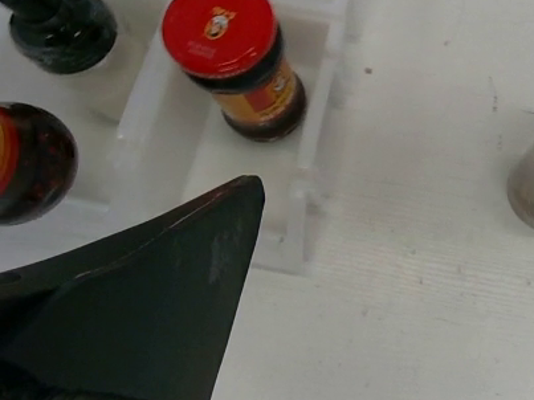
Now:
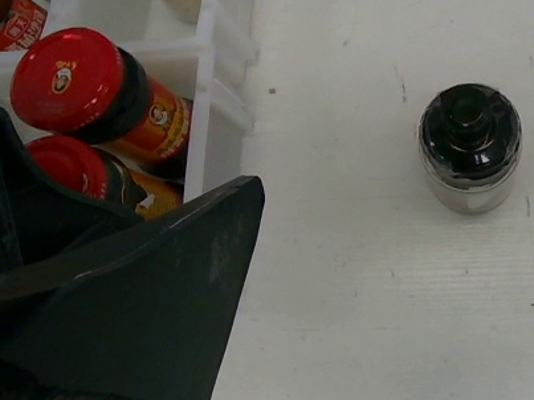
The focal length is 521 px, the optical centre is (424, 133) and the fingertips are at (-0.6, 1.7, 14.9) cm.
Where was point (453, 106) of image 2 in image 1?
out of view
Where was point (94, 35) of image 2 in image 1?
out of view
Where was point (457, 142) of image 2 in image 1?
out of view
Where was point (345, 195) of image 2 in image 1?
[425, 186]
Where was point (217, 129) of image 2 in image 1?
[329, 97]
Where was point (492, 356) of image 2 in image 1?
out of view
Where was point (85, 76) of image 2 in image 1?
[240, 29]
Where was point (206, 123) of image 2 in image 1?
[326, 90]
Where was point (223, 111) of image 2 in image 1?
[337, 81]
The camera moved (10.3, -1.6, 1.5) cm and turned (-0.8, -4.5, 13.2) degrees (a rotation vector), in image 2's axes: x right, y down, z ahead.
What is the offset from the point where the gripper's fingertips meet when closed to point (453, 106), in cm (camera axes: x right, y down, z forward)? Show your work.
In image 1: out of view, so can't triangulate
Estimated depth ≈ 26.4 cm
Right of the camera = (x - centre x) × depth / focal length = (453 - 424) × 26.4 / 521 = 1.5 cm
Down from the camera = (y - centre y) × depth / focal length = (106 - 133) × 26.4 / 521 = -1.4 cm
Offset = (right, down, depth) - fingertips = (1.5, -1.4, 26.4) - (-0.6, 1.7, 14.9) = (2.1, -3.1, 11.5) cm
Is that point where the fingertips would close? no
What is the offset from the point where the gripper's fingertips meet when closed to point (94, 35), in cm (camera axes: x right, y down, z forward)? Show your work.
In image 1: out of view, so can't triangulate
Estimated depth ≈ 31.1 cm
Right of the camera ≈ -20.0 cm
Down from the camera ≈ -6.0 cm
Offset = (right, down, depth) - fingertips = (-20.0, -6.0, 31.1) - (-0.6, 1.7, 14.9) = (-19.4, -7.7, 16.2) cm
Is that point where the fingertips would close? no
